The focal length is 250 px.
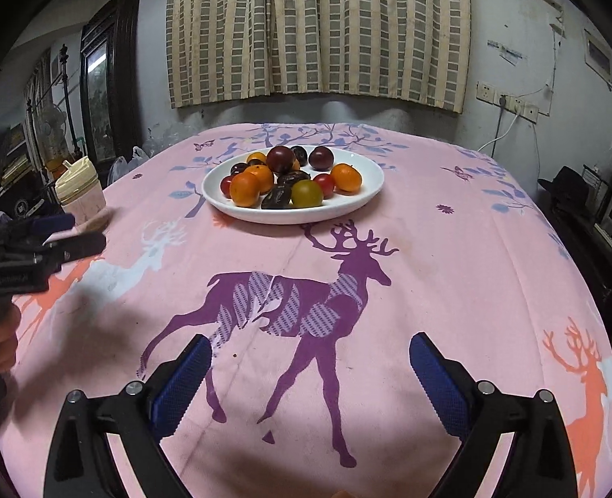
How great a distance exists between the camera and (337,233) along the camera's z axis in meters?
0.261

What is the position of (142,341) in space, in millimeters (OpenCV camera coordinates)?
(-137, 74, 164)

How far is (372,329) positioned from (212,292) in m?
0.137

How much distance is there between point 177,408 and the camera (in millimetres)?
67

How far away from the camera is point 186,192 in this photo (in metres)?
0.363

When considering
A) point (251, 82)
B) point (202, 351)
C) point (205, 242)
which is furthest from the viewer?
point (251, 82)

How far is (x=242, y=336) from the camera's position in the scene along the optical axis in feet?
0.564

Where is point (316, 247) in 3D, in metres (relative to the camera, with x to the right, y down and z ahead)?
(0.010, -0.001, 0.246)

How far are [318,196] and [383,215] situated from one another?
0.083 m

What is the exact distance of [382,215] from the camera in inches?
11.47

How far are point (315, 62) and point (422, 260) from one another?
92.1 cm

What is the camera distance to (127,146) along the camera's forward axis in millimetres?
1181

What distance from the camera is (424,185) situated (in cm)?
36.3

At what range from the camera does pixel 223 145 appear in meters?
0.537

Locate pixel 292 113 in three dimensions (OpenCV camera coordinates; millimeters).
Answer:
(-66, -630, 1034)

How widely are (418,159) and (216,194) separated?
15.58 inches

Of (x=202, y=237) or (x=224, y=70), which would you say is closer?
(x=202, y=237)

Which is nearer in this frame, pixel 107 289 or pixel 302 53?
pixel 107 289

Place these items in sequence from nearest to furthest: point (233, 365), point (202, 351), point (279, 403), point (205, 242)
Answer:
point (202, 351), point (279, 403), point (233, 365), point (205, 242)

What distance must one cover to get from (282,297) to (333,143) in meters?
0.408

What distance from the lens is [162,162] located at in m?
0.498

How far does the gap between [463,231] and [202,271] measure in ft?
0.975

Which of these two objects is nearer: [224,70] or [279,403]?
[279,403]
